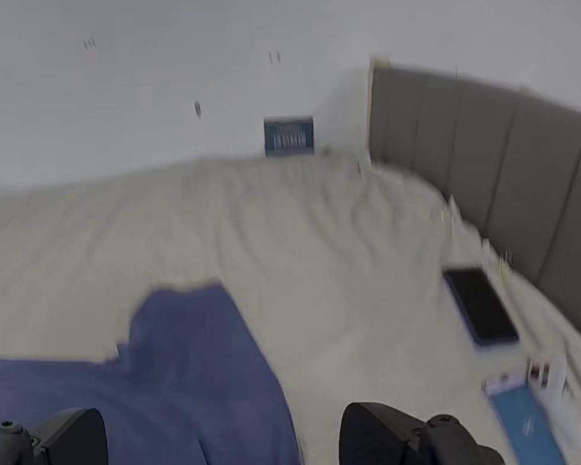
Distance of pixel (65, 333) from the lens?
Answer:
15.4 inches
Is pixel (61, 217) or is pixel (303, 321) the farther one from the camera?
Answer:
pixel (61, 217)
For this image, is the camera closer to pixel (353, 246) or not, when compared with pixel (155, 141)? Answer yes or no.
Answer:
yes
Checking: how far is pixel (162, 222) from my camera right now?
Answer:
27.0 inches
